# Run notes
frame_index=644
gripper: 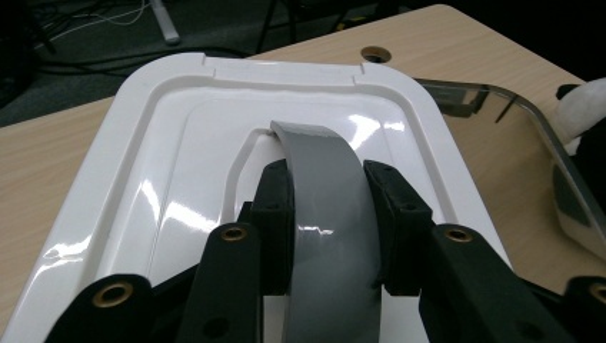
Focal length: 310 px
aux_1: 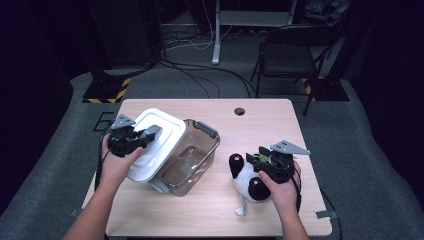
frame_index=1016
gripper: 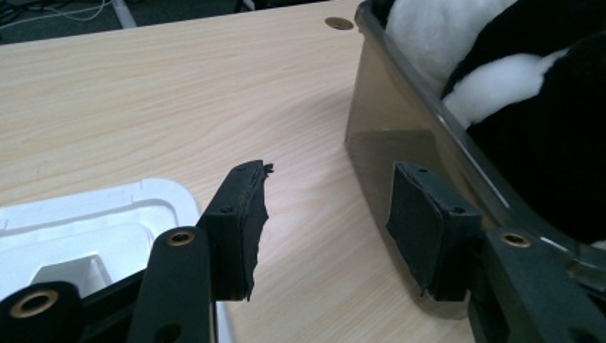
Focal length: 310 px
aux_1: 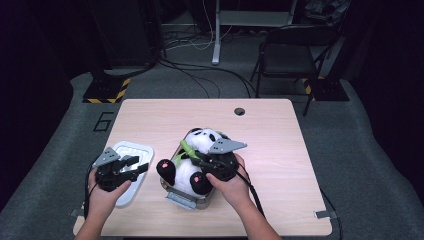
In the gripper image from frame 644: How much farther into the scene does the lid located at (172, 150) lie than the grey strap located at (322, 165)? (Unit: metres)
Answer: 0.064 m
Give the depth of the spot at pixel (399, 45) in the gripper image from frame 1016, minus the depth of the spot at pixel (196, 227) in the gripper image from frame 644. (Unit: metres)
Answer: 0.073 m
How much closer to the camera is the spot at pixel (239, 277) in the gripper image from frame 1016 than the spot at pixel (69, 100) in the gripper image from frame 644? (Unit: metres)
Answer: 1.231 m
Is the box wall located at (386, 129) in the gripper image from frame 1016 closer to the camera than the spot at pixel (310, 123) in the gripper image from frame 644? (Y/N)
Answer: N
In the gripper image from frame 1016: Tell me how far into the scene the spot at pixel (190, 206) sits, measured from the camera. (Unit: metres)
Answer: 0.236 m
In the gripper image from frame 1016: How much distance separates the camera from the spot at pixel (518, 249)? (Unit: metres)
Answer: 0.063 m
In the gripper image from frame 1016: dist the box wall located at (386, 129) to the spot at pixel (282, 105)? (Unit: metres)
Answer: 0.159 m
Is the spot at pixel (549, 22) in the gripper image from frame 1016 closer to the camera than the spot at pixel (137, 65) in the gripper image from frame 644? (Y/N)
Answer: Y
